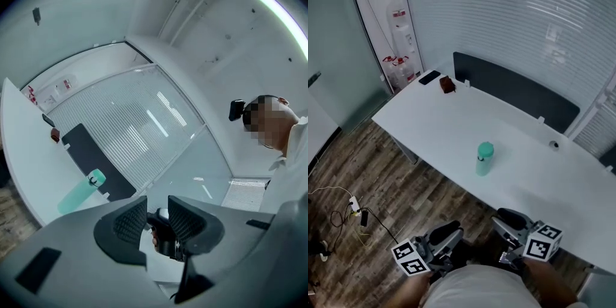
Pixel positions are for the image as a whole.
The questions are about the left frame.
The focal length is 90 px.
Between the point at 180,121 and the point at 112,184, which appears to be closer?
the point at 112,184

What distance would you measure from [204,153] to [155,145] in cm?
77.5

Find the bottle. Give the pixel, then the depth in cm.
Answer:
(79, 194), 25.4 cm

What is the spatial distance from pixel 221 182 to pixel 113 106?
6.283 ft

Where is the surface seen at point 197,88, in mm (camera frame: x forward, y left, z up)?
(1352, -782, 1207)

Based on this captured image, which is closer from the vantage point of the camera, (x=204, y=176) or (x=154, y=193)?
(x=154, y=193)

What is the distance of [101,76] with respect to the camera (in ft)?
2.683

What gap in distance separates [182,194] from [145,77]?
1610 mm

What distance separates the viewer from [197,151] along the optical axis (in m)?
1.167

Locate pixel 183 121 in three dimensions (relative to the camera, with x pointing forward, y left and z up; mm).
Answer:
(1149, -392, 436)

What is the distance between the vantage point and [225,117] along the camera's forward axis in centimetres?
153.2

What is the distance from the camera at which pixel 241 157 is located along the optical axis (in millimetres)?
1590

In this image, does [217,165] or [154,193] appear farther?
[217,165]

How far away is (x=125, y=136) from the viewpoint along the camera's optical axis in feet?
2.835

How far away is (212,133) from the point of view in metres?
1.321

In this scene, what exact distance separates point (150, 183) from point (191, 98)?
1.357 meters

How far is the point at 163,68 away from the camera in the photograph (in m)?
1.126

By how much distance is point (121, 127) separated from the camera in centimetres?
85.9
